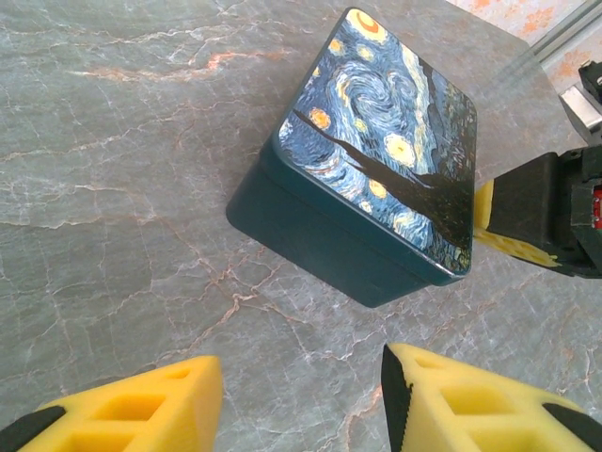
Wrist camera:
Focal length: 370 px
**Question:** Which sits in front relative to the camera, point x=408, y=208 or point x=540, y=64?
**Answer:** Point x=408, y=208.

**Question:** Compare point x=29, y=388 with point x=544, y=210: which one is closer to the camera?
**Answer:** Point x=29, y=388.

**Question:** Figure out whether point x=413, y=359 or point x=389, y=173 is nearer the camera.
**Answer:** Point x=413, y=359.

